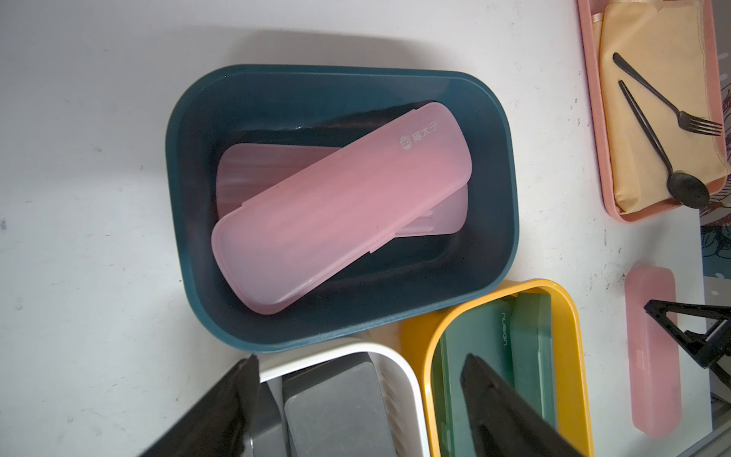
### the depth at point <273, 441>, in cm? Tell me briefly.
From where the picture was taken, point <273, 441> is about 15.9 cm away.

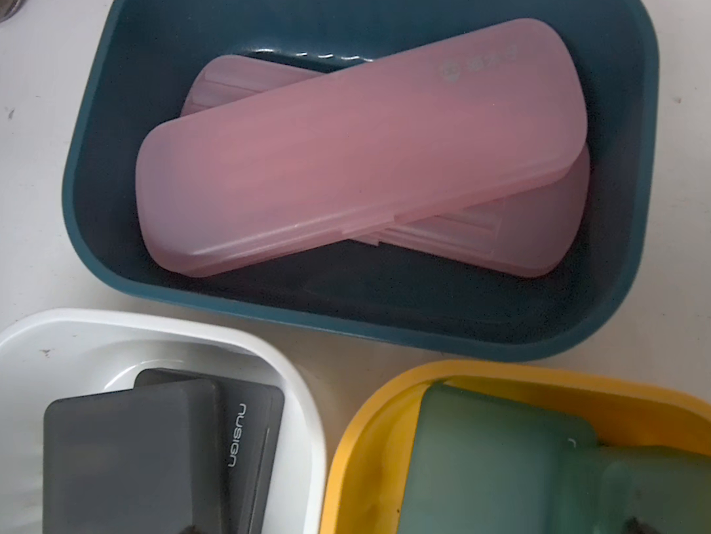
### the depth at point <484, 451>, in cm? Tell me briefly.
From where the picture was taken, point <484, 451> is about 15.7 cm away.

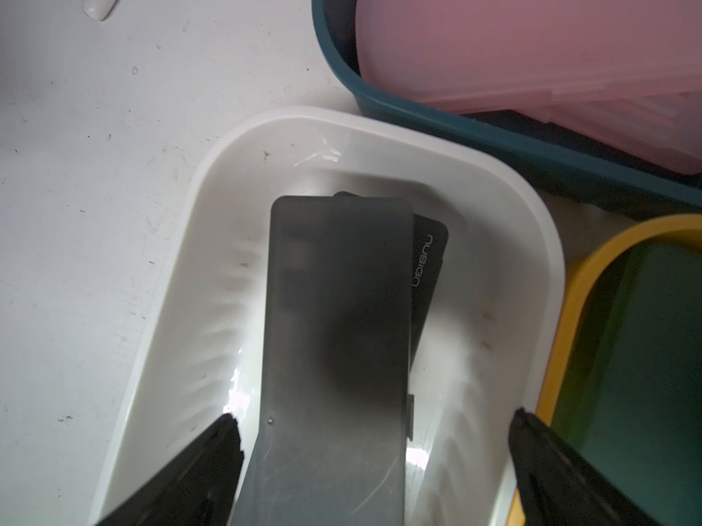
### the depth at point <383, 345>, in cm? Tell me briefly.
From where the picture was taken, point <383, 345> is about 13.0 cm away.

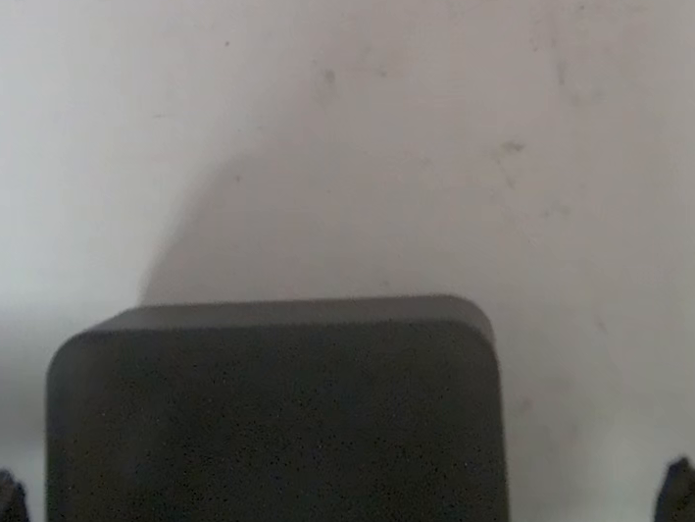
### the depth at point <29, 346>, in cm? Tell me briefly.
From where the picture was taken, point <29, 346> is about 13.1 cm away.

